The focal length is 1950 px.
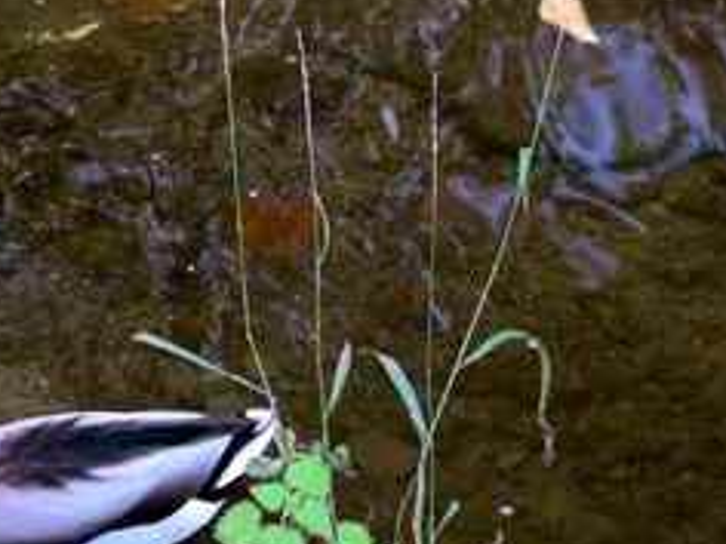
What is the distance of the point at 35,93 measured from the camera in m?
4.68

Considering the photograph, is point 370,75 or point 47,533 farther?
point 370,75

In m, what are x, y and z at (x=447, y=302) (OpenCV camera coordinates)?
(0.19, 0.07, 4.31)

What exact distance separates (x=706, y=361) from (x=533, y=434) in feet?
1.39

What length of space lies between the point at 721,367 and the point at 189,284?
1174 millimetres

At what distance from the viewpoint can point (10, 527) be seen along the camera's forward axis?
3.86 m

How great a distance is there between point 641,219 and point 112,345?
4.06 ft

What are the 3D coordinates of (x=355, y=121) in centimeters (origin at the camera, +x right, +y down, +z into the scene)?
(-2, -36, 465)

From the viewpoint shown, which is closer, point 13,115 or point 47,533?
point 47,533

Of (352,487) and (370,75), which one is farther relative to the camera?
(370,75)

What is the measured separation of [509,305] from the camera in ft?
14.1

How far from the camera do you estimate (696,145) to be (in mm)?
4630

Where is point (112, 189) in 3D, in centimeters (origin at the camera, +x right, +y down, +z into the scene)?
(-58, -19, 451)

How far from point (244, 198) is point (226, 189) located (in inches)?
2.1

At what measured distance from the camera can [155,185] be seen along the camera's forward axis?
4.51m

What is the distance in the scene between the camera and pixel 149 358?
424 centimetres

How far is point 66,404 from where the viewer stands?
4170 mm

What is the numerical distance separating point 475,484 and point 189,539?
631 mm

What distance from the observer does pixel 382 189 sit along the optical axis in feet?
14.8

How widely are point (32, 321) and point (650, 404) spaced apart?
1.35m

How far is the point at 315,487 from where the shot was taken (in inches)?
122
